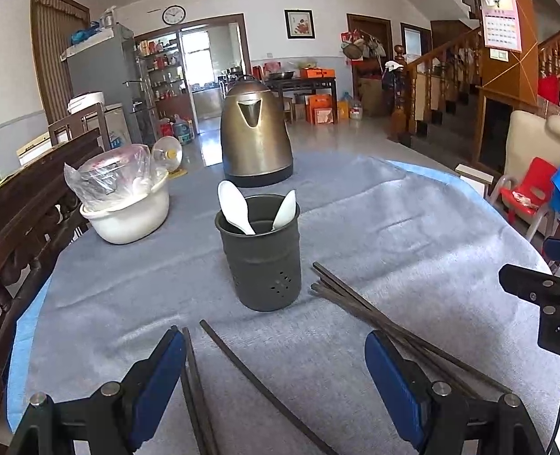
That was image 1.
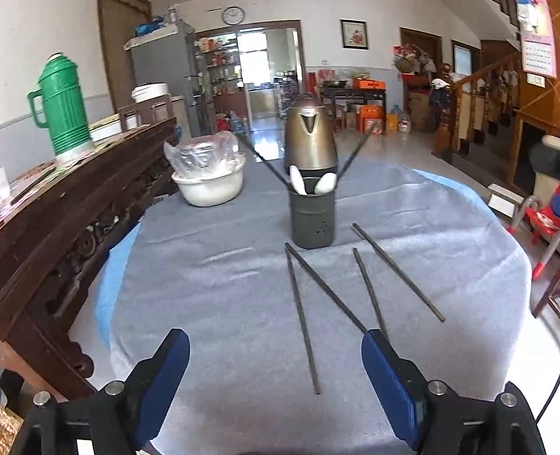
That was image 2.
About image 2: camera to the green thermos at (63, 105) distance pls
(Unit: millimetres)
504 mm

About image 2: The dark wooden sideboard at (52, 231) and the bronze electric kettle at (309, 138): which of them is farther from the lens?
The bronze electric kettle

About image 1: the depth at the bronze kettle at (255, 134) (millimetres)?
514 mm

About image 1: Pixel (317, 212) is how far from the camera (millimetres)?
450 mm

